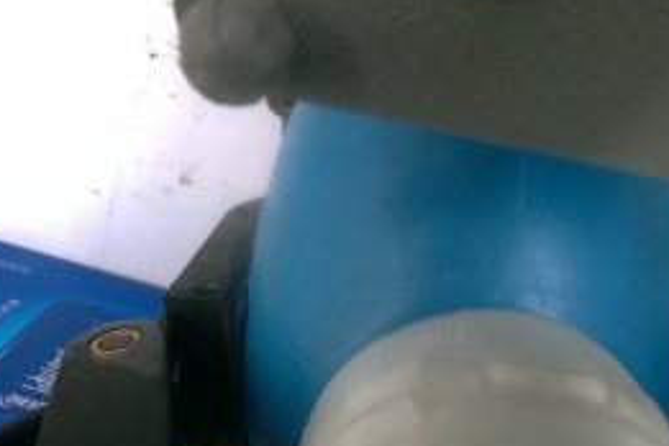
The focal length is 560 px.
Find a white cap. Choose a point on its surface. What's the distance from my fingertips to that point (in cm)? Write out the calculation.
Where the fingertips would meet: at (430, 235), depth ≈ 11.4 cm
White cap: at (485, 411), depth ≈ 5.0 cm
Forward = object depth - fingertip depth = 5.0 - 11.4 = -6.4 cm
Right of the fingertips ≈ 0.0 cm
Down from the fingertips ≈ 1.2 cm
Total distance = √(forward² + right² + down²) = √((-6.4)² + 0.0² + 1.2²) = 6.5 cm
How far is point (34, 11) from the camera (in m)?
0.320
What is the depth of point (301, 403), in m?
0.071
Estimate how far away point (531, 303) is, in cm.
6.6
